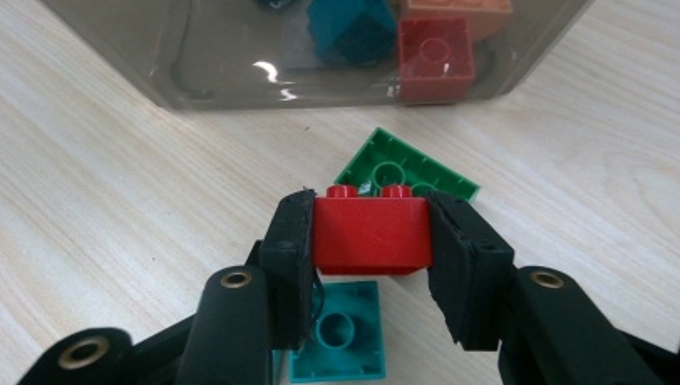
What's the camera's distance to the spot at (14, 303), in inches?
6.0
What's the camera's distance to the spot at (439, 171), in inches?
5.7
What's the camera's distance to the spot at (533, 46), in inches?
5.8
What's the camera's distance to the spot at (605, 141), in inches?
6.8
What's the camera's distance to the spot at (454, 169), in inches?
6.7
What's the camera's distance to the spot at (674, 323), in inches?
5.6
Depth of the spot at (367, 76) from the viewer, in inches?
7.4
